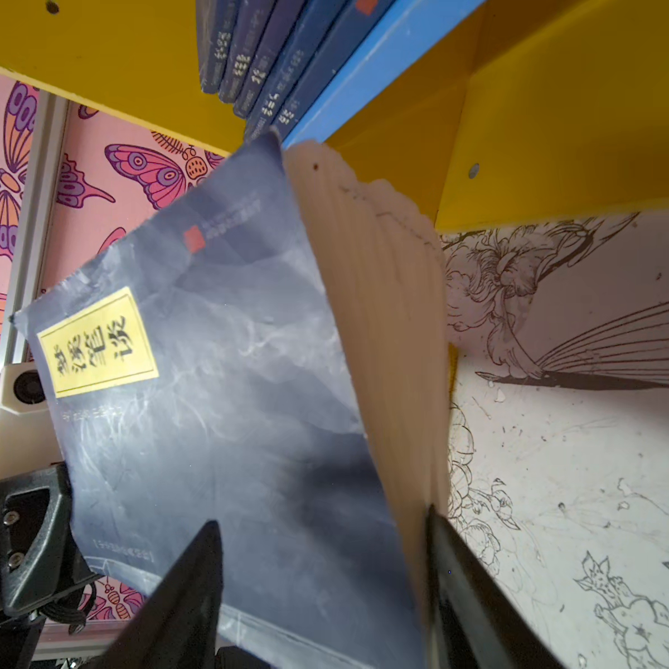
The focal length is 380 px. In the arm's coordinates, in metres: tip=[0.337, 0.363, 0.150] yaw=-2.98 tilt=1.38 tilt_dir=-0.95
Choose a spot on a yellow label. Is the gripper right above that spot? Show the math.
Yellow label: at (95, 347)
Spot straight below the gripper: (653, 559)
Error right in the picture ≈ -0.049 m
Error up in the picture ≈ 0.064 m
Picture right, in the arm's axes = (cos(yaw), sin(yaw)) = (cos(-2.98), sin(-2.98)) = (-0.987, -0.161)
Picture up, in the arm's axes = (-sin(yaw), cos(yaw)) = (0.161, -0.987)
Move = error right * picture right + error up * picture up = -0.049 * (-0.987, -0.161) + 0.064 * (0.161, -0.987) = (0.059, -0.055) m
New position = tip + move = (0.337, 0.363) + (0.059, -0.055) = (0.396, 0.308) m
Distance to move = sqrt(0.059^2 + (-0.055)^2) = 0.081 m
Lined up (within 0.02 m)? 0.081 >= 0.02, so no
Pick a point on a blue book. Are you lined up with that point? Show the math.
Blue book: at (307, 26)
Spot straight below the gripper: (653, 559)
Error right in the picture ≈ 0.053 m (as if seen from straight overhead; perspective puts the point's pixel left of the landing spot)
Error up in the picture ≈ 0.127 m
Picture right, in the arm's axes = (cos(yaw), sin(yaw)) = (cos(-2.98), sin(-2.98)) = (-0.987, -0.161)
Picture up, in the arm's axes = (-sin(yaw), cos(yaw)) = (0.161, -0.987)
Move = error right * picture right + error up * picture up = 0.053 * (-0.987, -0.161) + 0.127 * (0.161, -0.987) = (-0.032, -0.134) m
New position = tip + move = (0.337, 0.363) + (-0.032, -0.134) = (0.305, 0.229) m
Distance to move = sqrt((-0.032)^2 + (-0.134)^2) = 0.138 m
Lined up (within 0.02 m)? 0.138 >= 0.02, so no
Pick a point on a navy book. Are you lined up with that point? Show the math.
Navy book: at (218, 26)
Spot straight below the gripper: (653, 559)
Error right in the picture ≈ 0.028 m (as if seen from straight overhead; perspective puts the point's pixel left of the landing spot)
Error up in the picture ≈ 0.162 m
Picture right, in the arm's axes = (cos(yaw), sin(yaw)) = (cos(-2.98), sin(-2.98)) = (-0.987, -0.161)
Picture up, in the arm's axes = (-sin(yaw), cos(yaw)) = (0.161, -0.987)
Move = error right * picture right + error up * picture up = 0.028 * (-0.987, -0.161) + 0.162 * (0.161, -0.987) = (-0.002, -0.164) m
New position = tip + move = (0.337, 0.363) + (-0.002, -0.164) = (0.335, 0.199) m
Distance to move = sqrt((-0.002)^2 + (-0.164)^2) = 0.164 m
Lined up (within 0.02 m)? 0.164 >= 0.02, so no
